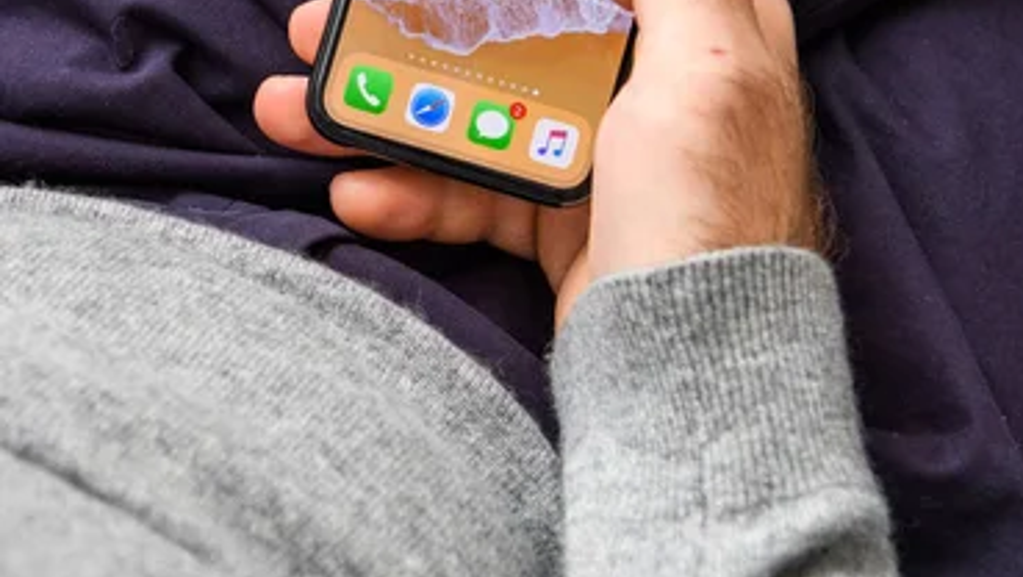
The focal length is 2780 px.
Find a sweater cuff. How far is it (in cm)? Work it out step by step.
Pixel: (713, 381)
Endpoints: (553, 375), (852, 389)
Apparent span = √((852 − 553)² + (389 − 375)²) = 299 px
Actual span ≈ 6.6 cm
Depth = focal length × actual span / apparent span = 2780 × 6.6 / 299 = 61.4 cm
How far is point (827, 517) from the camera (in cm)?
59.2
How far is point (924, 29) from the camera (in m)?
0.710
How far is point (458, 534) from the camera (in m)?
0.602
